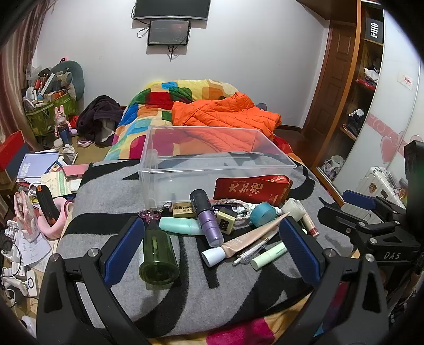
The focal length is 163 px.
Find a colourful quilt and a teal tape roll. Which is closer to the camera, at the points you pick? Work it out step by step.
Colourful quilt: pixel (159, 98), depth ≈ 79.5 cm
Teal tape roll: pixel (262, 214), depth ≈ 21.6 cm
Depths: 21.6 < 79.5
Closer to the camera: teal tape roll
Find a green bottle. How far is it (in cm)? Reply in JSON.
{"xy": [157, 255], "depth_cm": 13.5}
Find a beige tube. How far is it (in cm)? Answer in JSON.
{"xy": [249, 239], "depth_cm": 19.2}
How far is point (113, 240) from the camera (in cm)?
7.3
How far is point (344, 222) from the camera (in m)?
0.104
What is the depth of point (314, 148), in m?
2.032
